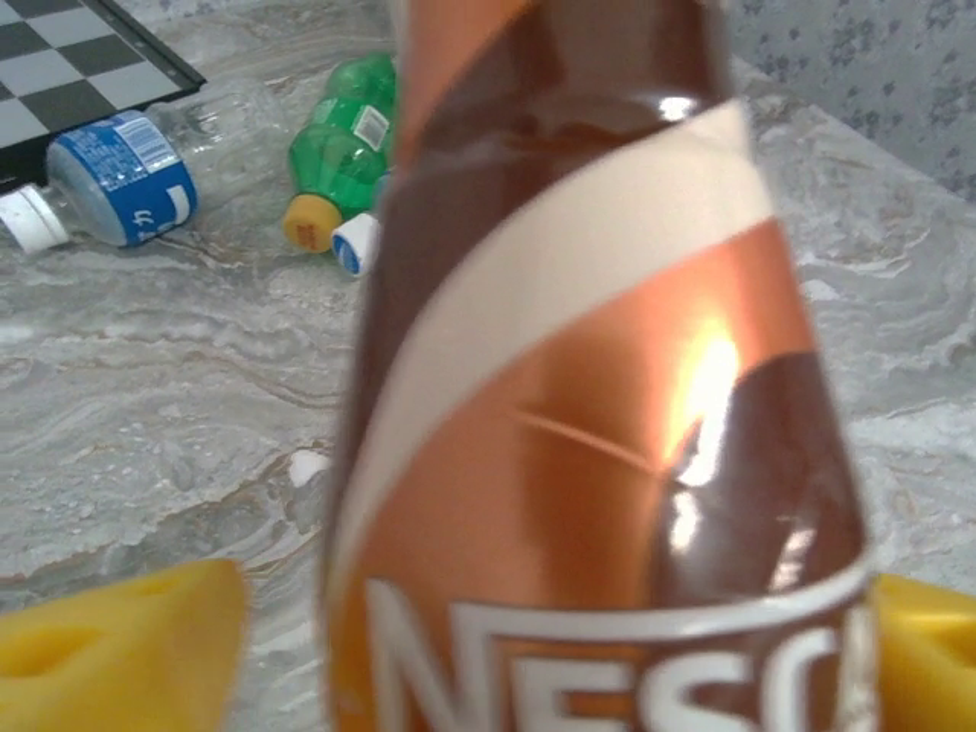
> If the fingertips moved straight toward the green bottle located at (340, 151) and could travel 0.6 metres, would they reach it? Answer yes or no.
Yes
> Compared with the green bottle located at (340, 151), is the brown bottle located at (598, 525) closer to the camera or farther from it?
Closer
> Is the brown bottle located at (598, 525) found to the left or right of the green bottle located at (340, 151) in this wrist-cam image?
Right
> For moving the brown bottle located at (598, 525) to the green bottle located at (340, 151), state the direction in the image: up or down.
Up
